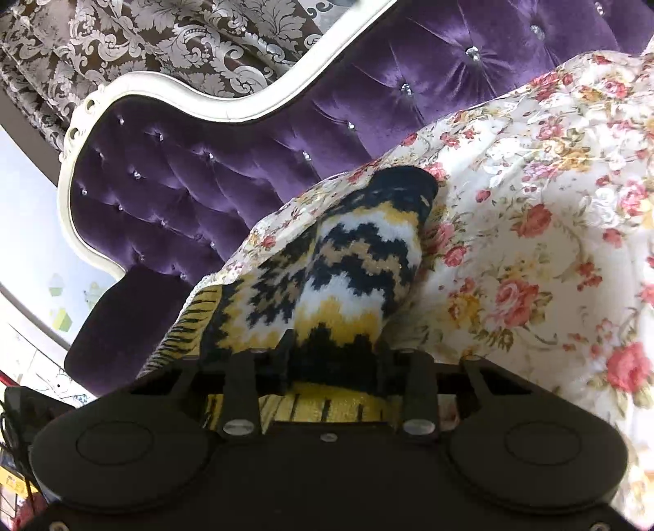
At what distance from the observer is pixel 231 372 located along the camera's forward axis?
79mm

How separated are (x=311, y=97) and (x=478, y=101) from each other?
22.3 cm

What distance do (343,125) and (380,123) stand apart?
0.054m

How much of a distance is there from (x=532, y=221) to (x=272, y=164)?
40.9 cm

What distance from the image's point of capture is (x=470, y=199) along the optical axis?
189 mm

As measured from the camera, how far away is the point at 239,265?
1.440ft

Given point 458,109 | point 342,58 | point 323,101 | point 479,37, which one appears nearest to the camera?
point 479,37

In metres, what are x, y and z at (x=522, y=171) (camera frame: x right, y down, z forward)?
(0.128, -0.064, 0.167)

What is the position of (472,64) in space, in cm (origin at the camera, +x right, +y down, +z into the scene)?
(15.0, -21.5, 24.4)

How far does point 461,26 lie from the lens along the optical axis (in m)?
0.221

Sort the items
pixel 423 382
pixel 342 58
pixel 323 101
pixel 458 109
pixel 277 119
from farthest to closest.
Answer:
pixel 277 119 → pixel 323 101 → pixel 342 58 → pixel 458 109 → pixel 423 382

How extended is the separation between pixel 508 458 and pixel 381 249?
0.106 metres

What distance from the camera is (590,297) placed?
95 millimetres

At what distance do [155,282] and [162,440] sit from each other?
64.8 centimetres

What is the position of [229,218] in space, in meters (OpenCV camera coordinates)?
(-0.194, -0.093, 0.554)

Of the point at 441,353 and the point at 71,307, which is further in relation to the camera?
the point at 71,307

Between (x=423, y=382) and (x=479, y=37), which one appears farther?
(x=479, y=37)

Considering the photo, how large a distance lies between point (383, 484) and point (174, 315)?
644 millimetres

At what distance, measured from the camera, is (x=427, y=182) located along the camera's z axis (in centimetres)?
19.6

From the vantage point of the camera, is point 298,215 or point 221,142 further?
point 221,142

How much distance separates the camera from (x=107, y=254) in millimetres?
568

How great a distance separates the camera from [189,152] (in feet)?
1.609

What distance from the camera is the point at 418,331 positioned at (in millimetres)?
156
